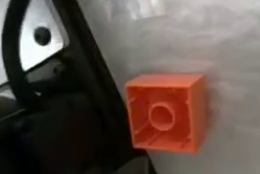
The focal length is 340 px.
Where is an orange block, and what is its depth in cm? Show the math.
Pixel: (166, 111)
Edge pixels: (127, 112), (207, 112)
Apparent size = 207 - 127 = 80 px
Physical size ~ 3.9 cm
Depth = focal length * physical size / apparent size = 340 * 3.9 / 80 = 16.6 cm
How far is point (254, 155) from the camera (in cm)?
17.4
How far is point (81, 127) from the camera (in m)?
0.16
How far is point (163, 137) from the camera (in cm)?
16.7
